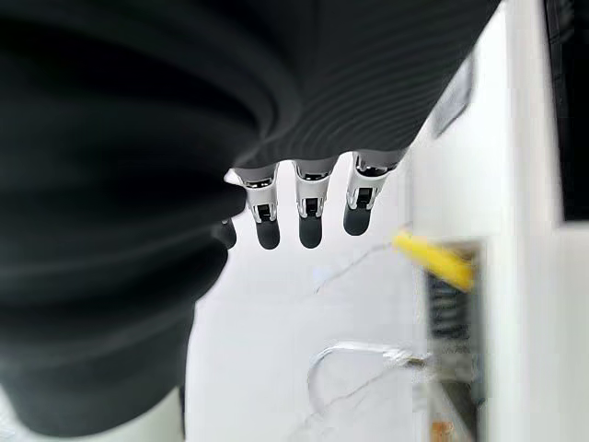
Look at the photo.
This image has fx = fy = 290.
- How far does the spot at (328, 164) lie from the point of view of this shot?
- 12.4 centimetres
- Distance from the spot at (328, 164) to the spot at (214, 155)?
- 7.1 centimetres
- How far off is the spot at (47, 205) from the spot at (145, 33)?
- 3.0 centimetres
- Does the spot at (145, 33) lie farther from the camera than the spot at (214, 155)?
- No
